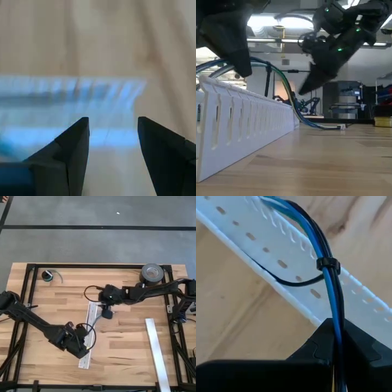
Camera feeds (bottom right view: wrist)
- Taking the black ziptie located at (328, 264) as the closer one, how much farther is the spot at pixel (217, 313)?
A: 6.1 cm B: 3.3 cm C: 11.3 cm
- C
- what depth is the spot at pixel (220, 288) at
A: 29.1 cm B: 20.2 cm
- B
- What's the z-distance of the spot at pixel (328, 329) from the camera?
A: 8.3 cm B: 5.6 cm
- A
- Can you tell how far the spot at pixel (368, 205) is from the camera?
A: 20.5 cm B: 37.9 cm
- A
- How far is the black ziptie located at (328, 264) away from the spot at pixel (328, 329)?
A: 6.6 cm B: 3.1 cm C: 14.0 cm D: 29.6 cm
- B
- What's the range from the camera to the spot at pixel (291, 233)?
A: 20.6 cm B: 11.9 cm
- A
